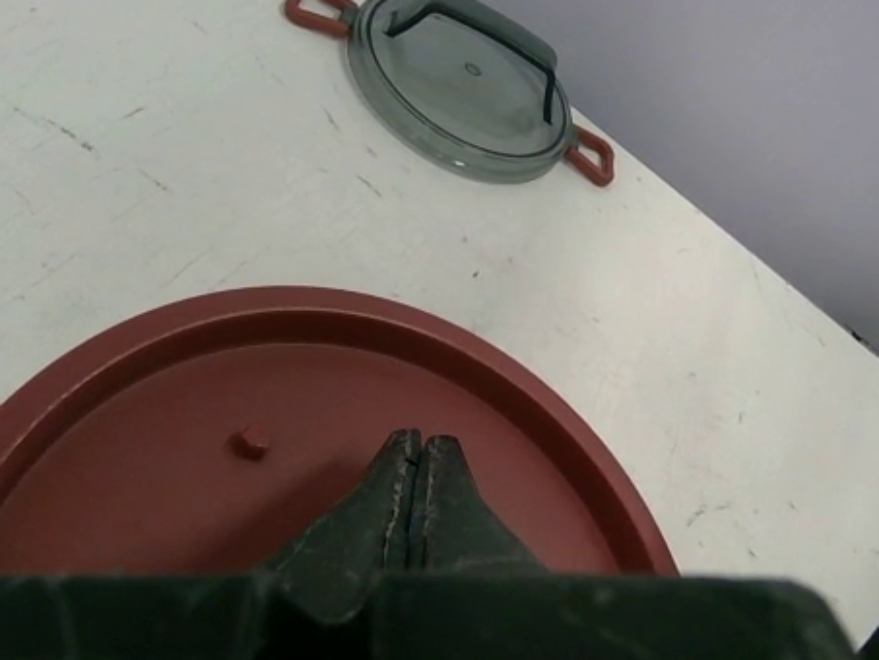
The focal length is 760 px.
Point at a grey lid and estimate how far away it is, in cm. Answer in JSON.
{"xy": [453, 76], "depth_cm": 43.1}
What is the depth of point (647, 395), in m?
0.402
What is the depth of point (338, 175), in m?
0.375
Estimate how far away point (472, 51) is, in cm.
44.8
